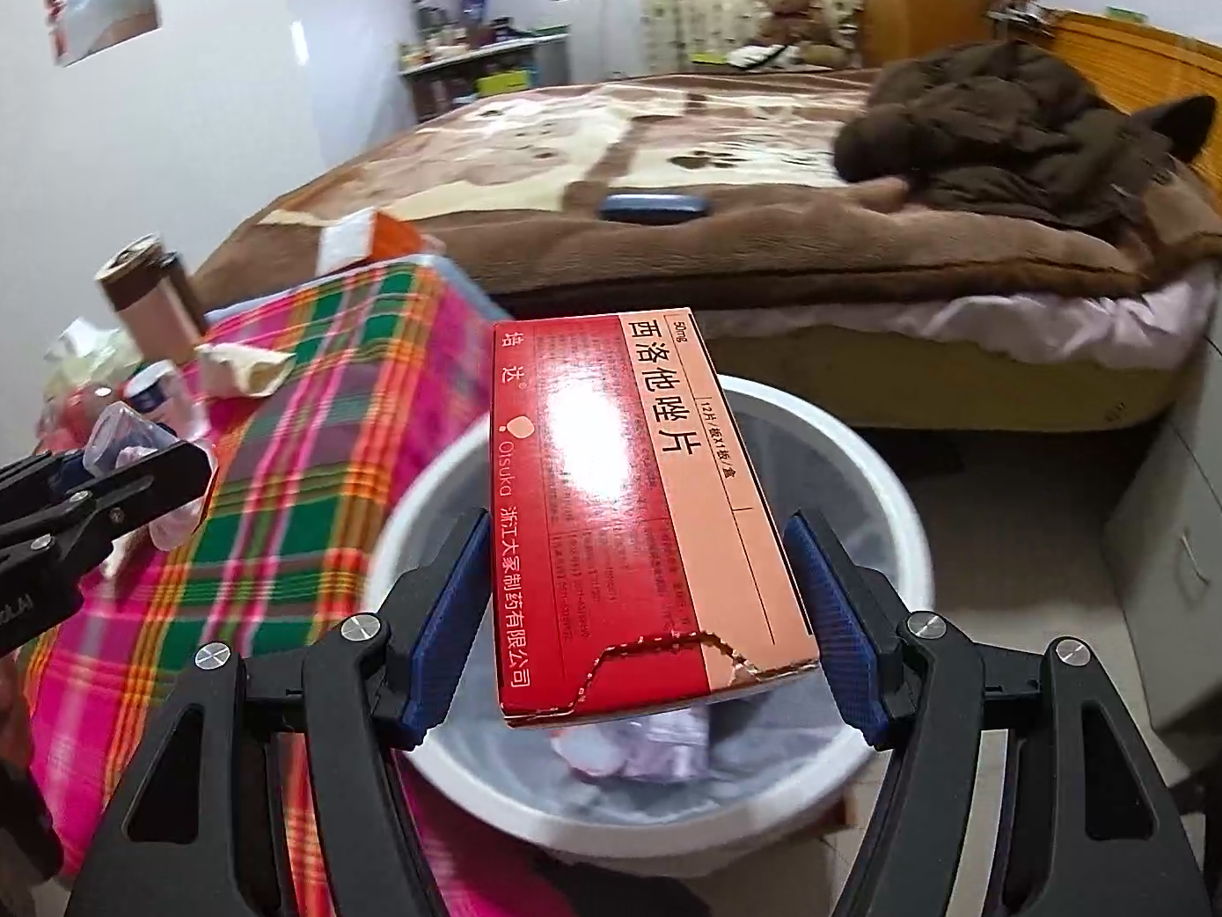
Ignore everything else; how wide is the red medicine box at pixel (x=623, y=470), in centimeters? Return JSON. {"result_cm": 5.6}
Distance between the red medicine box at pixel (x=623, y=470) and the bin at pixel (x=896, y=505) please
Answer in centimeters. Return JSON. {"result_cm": 14.9}
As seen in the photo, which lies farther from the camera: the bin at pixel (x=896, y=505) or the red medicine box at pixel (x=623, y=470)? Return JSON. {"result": "bin"}
